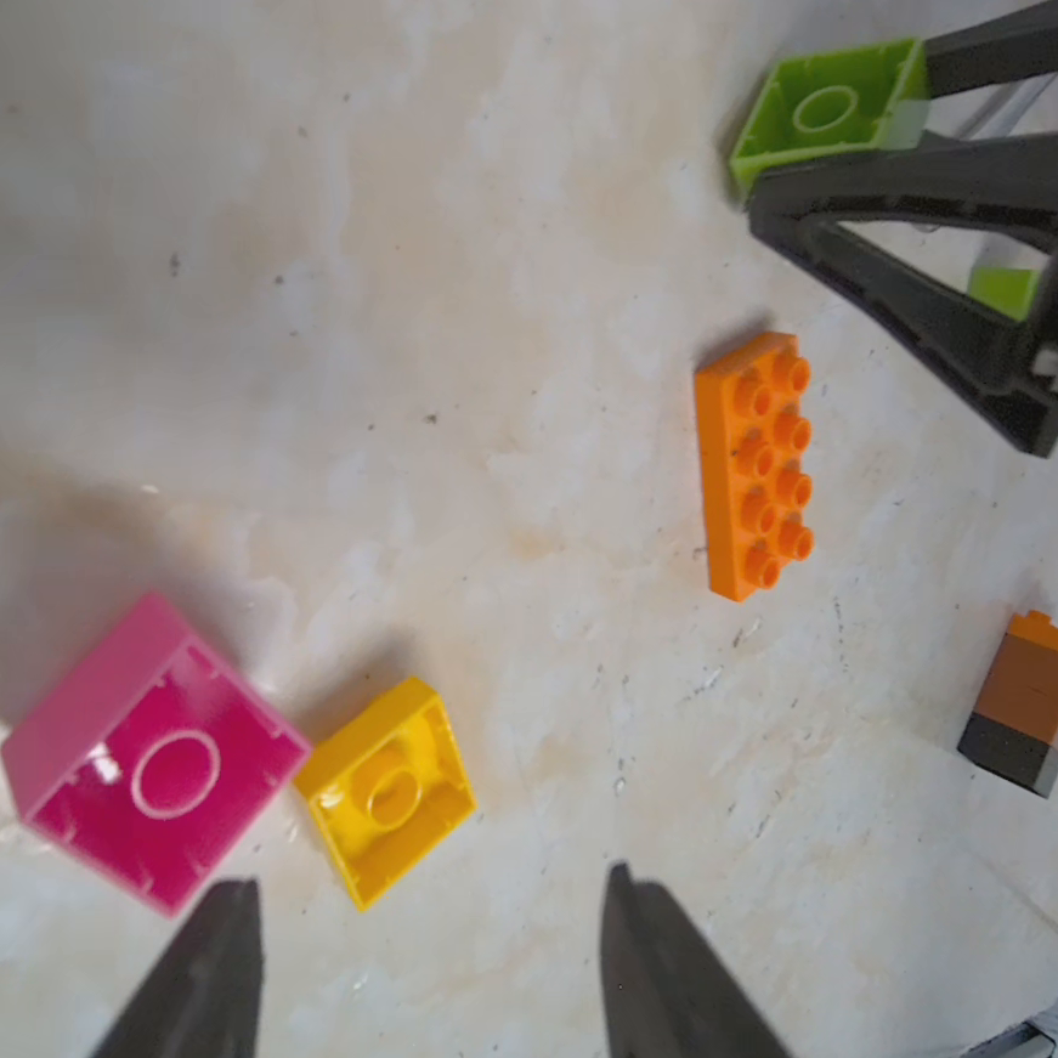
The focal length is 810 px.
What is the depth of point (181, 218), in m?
0.126
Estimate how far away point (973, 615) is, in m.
0.352
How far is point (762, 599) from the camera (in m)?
0.249
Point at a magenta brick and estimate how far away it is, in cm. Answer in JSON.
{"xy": [147, 757], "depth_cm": 12.0}
